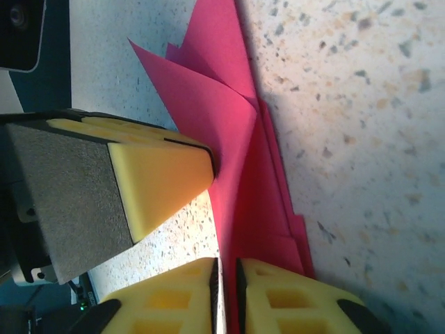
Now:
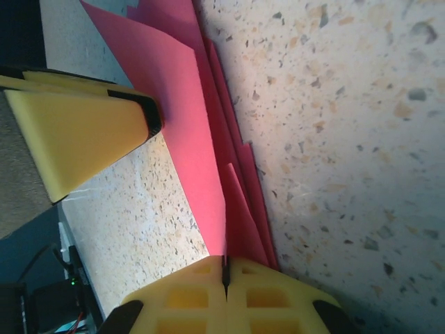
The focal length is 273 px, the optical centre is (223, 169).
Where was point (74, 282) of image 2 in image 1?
[83, 308]
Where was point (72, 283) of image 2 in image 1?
[81, 308]
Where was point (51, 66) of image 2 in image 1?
[76, 88]
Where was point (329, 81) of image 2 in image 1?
[428, 152]
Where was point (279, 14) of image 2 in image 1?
[362, 73]
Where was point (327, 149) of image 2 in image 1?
[422, 225]
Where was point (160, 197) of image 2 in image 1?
[195, 238]
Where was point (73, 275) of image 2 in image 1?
[82, 299]
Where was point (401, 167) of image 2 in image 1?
out of view
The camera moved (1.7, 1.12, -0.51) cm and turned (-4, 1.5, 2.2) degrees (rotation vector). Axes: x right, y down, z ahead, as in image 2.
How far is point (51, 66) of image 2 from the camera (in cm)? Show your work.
Match in image 1: (76, 88)
Lens distortion: small
With the camera's turn undone = (76, 88) rotated by (4, -1.5, -2.2) degrees = (60, 72)
Parallax in x = 60 − 51 = 9 px, too small to triangulate
Depth ≈ 45.0 cm
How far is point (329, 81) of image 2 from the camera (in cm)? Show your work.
Match in image 1: (428, 152)
Lens distortion: small
With the camera's turn undone = (428, 152) rotated by (4, -1.5, -2.2) degrees = (417, 126)
Parallax in x = 417 − 329 = 88 px
Pixels from centre = 417 − 223 = 194 px
Depth = (focal length × move right − pixels from centre × move ahead) / parallax = (273 × 1.7 − 194 × (-0.51)) / 88 = (464.1 − (-98.94)) / 88 = 563.04 / 88 = 6.4 cm
